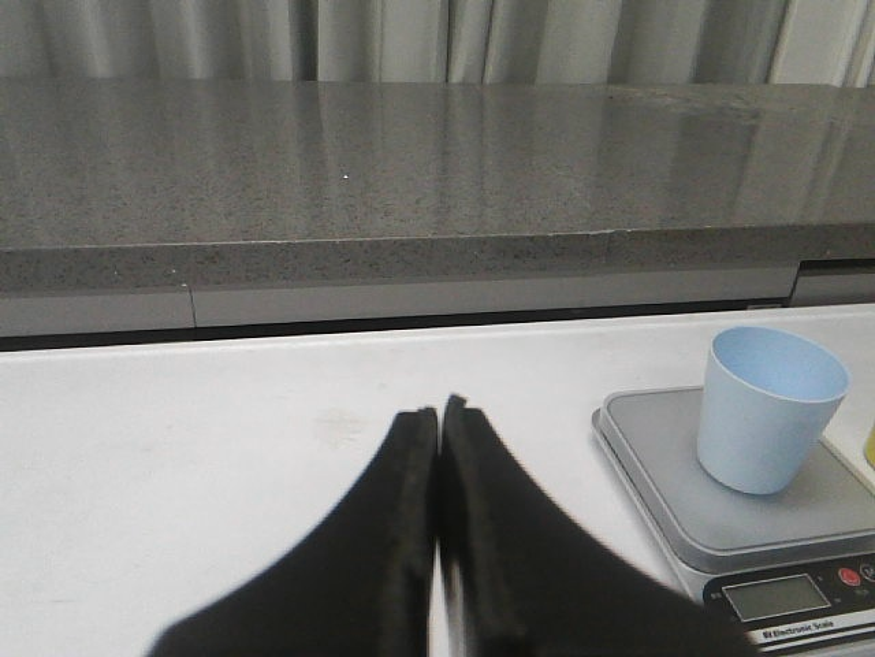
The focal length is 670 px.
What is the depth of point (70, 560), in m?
0.398
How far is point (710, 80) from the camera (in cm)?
124.1
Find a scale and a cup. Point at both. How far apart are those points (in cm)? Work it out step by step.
Scale: at (782, 561), depth ≈ 38.7 cm
Cup: at (758, 431), depth ≈ 38.7 cm
Gap in the image plane ≈ 7.6 cm
Depth gap = 38.7 − 38.7 = 0.0 cm
Distance = √(gap in the image plane² + depth gap²) = √(7.6² + 0.0²) = 7.6 cm
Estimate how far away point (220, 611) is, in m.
0.062
